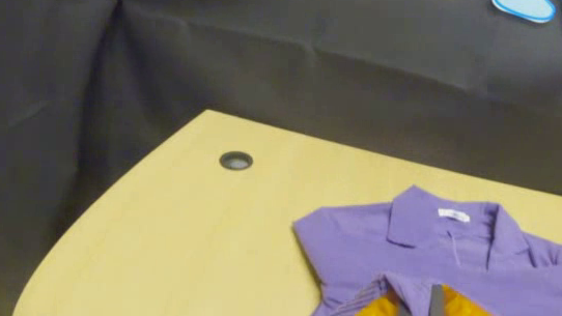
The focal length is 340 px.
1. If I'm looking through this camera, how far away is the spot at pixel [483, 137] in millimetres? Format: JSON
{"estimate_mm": 574}
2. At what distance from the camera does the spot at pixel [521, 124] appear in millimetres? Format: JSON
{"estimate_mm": 527}
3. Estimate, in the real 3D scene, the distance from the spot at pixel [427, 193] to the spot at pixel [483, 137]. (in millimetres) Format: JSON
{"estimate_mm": 204}
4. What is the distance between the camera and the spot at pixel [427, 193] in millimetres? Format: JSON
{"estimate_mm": 521}
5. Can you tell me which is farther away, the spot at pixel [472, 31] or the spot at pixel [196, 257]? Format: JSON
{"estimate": "spot at pixel [472, 31]"}
